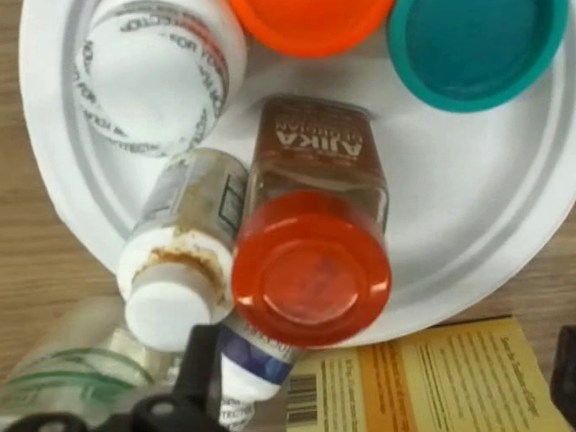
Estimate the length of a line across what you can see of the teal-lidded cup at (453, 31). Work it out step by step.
Actual size ≈ 5.0 cm
Edges: (387, 31), (564, 31)
Apparent size = 564 - 387 = 177 px
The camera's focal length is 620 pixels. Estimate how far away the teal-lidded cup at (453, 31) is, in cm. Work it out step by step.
Depth = focal length · actual size / apparent size = 620 · 5.0 / 177 = 17.5 cm
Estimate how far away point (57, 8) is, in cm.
21.7
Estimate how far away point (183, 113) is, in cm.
16.7
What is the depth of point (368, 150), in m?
0.205
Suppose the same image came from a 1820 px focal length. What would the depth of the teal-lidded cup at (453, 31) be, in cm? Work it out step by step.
Depth = focal length · actual size / apparent size = 1820 · 5.0 / 177 = 51.4 cm
